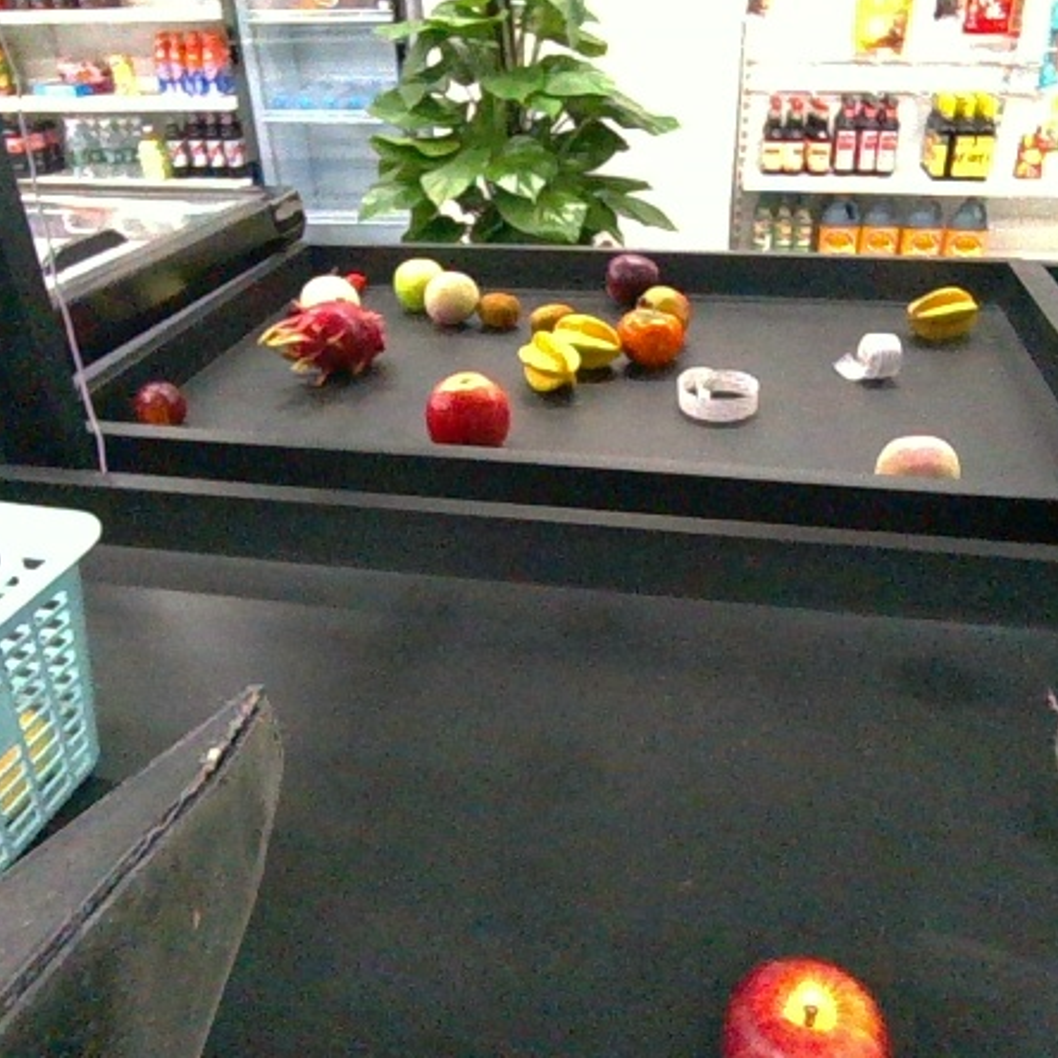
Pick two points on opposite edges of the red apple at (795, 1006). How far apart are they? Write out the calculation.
Actual size: about 7.5 cm
Edges: (727, 1006), (880, 1006)
Size in pixels = 880 - 727 = 153 px
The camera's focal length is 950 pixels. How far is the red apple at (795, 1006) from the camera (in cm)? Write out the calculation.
Depth = focal length * actual size / size in pixels = 950 * 7.5 / 153 = 46.6 cm
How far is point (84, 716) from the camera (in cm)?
61.6
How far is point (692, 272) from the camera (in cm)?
151.4
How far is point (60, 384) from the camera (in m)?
0.959
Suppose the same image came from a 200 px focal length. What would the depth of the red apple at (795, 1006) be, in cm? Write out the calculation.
Depth = focal length * actual size / size in pixels = 200 * 7.5 / 153 = 9.8 cm
